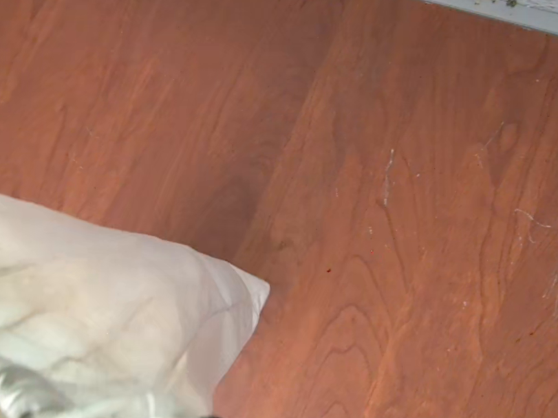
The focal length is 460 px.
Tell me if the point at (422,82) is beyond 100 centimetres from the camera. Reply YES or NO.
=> NO
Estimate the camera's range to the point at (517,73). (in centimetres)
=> 47.5
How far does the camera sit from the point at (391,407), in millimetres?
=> 399
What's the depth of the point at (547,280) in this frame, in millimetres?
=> 421
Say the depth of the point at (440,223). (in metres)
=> 0.438
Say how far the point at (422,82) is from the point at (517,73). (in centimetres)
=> 8.2
